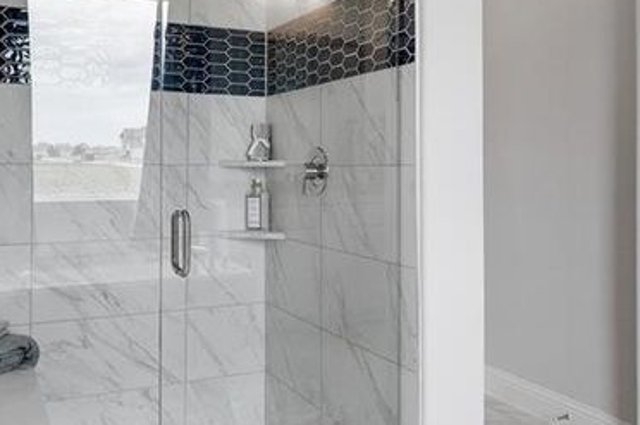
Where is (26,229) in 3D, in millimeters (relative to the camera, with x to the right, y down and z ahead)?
(-794, 42, 1944)

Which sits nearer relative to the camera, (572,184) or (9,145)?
(9,145)

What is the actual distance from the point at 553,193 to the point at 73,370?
6.94ft

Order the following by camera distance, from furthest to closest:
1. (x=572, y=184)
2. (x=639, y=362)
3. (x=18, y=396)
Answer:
(x=572, y=184) → (x=639, y=362) → (x=18, y=396)

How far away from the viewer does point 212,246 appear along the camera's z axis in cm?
204

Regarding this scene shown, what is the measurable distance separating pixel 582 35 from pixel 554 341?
1.31 metres

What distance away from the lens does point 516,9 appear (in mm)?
3277

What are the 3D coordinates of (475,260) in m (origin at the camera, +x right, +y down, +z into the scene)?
(0.43, 0.13, 2.04)

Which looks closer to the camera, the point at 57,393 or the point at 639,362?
the point at 57,393

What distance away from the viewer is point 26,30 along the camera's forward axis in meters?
1.86

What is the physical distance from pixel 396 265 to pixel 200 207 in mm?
577

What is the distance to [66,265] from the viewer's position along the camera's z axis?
6.47 ft

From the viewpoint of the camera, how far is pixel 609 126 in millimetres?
2873

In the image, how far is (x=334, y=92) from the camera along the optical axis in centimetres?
215

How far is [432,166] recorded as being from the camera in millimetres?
1958

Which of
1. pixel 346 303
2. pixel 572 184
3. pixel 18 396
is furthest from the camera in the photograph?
pixel 572 184

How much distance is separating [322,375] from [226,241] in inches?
20.8

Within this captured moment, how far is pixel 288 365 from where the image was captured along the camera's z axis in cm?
226

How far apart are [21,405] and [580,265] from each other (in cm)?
222

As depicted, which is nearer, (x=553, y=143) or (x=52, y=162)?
(x=52, y=162)

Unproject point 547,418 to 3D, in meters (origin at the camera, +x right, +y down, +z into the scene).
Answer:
(0.97, 0.88, 3.19)

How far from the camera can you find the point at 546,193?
10.5 ft

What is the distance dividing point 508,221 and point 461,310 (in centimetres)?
150
